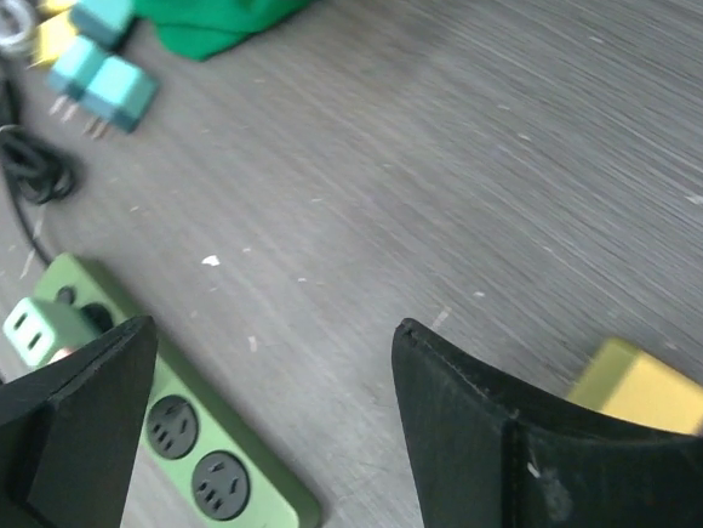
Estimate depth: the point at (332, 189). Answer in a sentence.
The distance from the camera to the point at (332, 189) is 329 millimetres.

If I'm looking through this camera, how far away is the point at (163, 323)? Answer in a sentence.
Seen from the camera, the point at (163, 323) lies at a depth of 345 millimetres.

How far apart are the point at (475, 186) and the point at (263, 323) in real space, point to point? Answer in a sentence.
The point at (263, 323) lies at a distance from the point at (475, 186) of about 149 millimetres.

